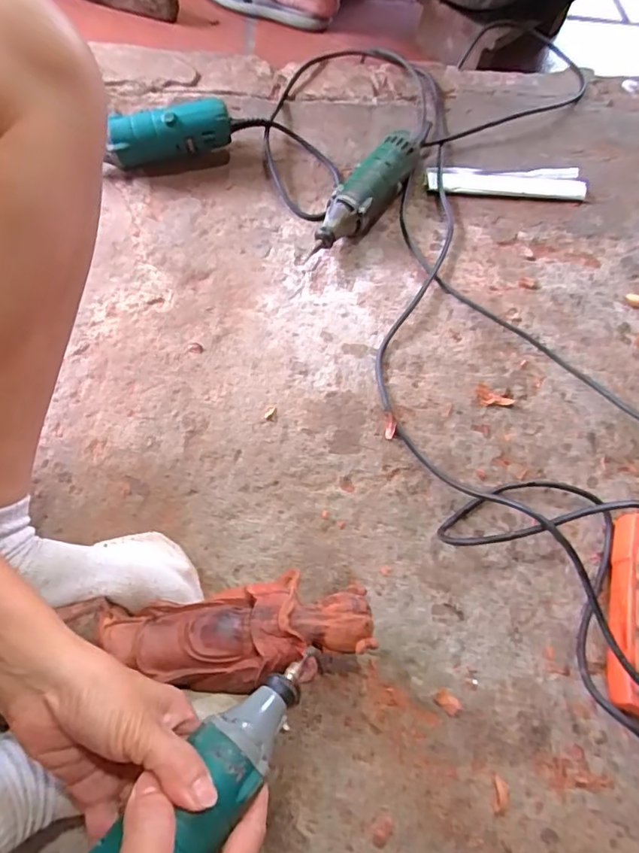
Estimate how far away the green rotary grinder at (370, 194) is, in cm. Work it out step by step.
Opposite edges: (411, 134), (307, 258)
Real size ≈ 19.8 cm
Size in the image = √((411 − 307)² + (258 − 134)²) = 162 px
Focal length ≈ 510 px
Distance = focal length × real size / size in the image = 510 × 19.8 / 162 = 62.3 cm
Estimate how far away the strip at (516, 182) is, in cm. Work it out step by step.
Opposite edges: (425, 183), (587, 185)
Real size ≈ 21.3 cm
Size in the image = √((587 − 425)² + (185 − 183)²) = 162 px
Distance = focal length × real size / size in the image = 510 × 21.3 / 162 = 67.1 cm
